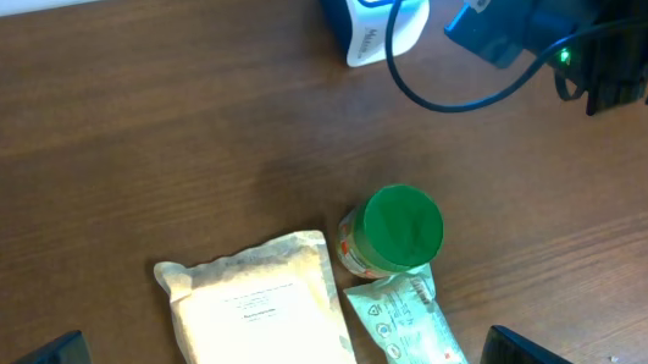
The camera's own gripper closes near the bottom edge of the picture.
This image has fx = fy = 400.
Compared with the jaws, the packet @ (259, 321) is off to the left.
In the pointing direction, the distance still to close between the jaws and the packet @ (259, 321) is 0.181 m.
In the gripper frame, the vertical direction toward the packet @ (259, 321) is down.
